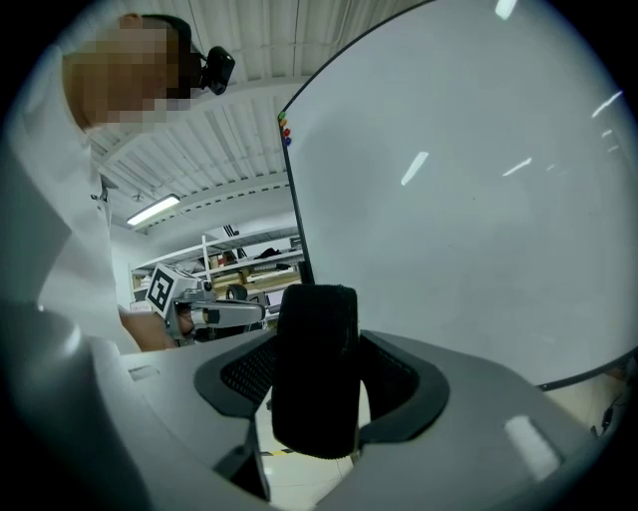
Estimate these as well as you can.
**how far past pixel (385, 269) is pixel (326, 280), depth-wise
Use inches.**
Pixel (326, 280) is farther by 4 in.

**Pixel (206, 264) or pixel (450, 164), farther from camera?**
Pixel (206, 264) is the farther one.

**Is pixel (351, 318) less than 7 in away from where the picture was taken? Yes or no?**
yes

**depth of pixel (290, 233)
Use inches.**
Roughly 103 in.

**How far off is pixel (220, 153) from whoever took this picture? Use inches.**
Pixel (220, 153) sits about 67 in away.

